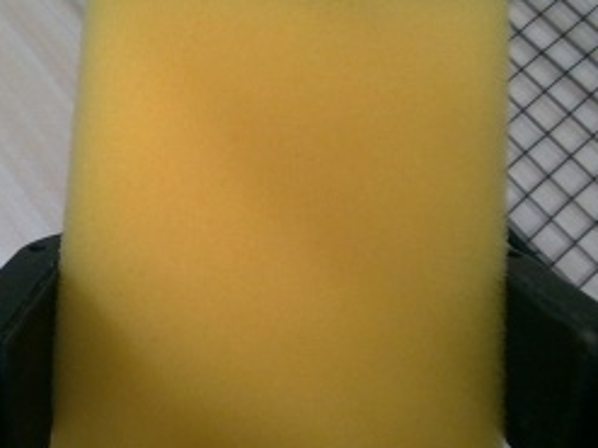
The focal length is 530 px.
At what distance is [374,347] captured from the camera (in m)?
0.072

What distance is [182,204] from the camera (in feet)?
0.229

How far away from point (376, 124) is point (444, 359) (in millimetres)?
33

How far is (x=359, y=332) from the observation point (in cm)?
7.2

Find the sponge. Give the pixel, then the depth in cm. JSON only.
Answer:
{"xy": [286, 236], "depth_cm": 7.1}

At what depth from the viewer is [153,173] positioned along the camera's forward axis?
70mm

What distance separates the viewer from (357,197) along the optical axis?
73 millimetres

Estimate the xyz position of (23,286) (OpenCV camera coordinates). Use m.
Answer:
(-0.037, 0.009, 0.066)

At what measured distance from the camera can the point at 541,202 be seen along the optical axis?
0.229m

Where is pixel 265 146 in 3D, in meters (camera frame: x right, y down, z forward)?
(-0.005, -0.010, 0.072)

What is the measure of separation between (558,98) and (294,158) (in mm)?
202

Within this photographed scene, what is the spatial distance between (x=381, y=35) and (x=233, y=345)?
0.153 ft

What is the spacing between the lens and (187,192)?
0.230ft

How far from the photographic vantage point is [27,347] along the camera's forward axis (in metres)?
0.061

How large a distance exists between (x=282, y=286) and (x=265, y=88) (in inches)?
1.06
